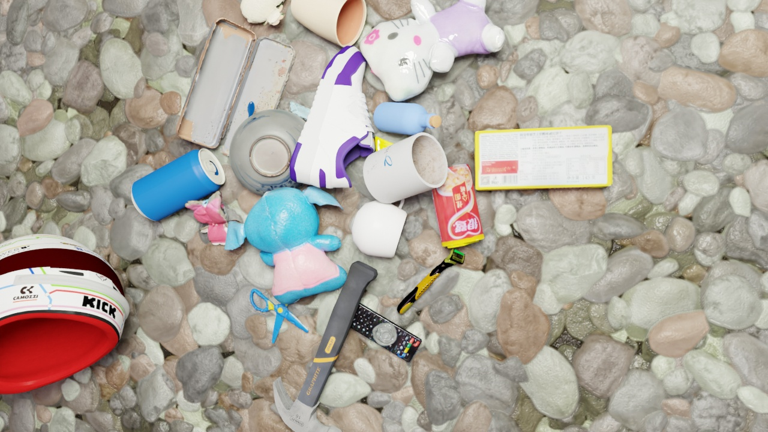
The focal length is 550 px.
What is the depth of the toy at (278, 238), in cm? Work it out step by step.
Edges: (225, 244), (341, 244)
True size across the line of sight ≈ 19.1 cm
Size in the image = 341 − 225 = 116 px
Distance = focal length × true size / size in the image = 550 × 19.1 / 116 = 90.6 cm
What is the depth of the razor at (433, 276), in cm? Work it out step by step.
Edges: (461, 252), (400, 314)
True size across the line of sight ≈ 14.1 cm
Size in the image = √((461 − 400)² + (314 − 252)²) = 87 px
Distance = focal length × true size / size in the image = 550 × 14.1 / 87 = 89.1 cm
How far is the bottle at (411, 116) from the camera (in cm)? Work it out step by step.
Edges: (373, 117), (441, 120)
True size across the line of sight ≈ 10.5 cm
Size in the image = √((441 − 373)² + (120 − 117)²) = 68 px
Distance = focal length × true size / size in the image = 550 × 10.5 / 68 = 84.9 cm
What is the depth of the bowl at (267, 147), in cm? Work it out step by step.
Edges: (262, 110), (262, 194)
True size across the line of sight ≈ 13.7 cm
Size in the image = 194 − 110 = 84 px
Distance = focal length × true size / size in the image = 550 × 13.7 / 84 = 89.7 cm
